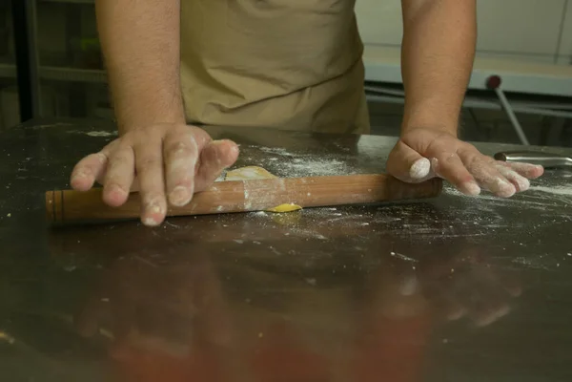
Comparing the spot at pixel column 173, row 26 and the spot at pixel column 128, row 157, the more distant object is the spot at pixel column 173, row 26.
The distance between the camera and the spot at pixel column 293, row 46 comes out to 56.8 inches.
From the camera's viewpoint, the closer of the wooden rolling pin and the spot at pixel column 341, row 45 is the wooden rolling pin.
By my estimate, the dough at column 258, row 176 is 43.6 inches from the camera.
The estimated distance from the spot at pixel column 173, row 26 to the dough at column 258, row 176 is 9.2 inches.
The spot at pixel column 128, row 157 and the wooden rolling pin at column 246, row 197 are 5.4 inches apart.
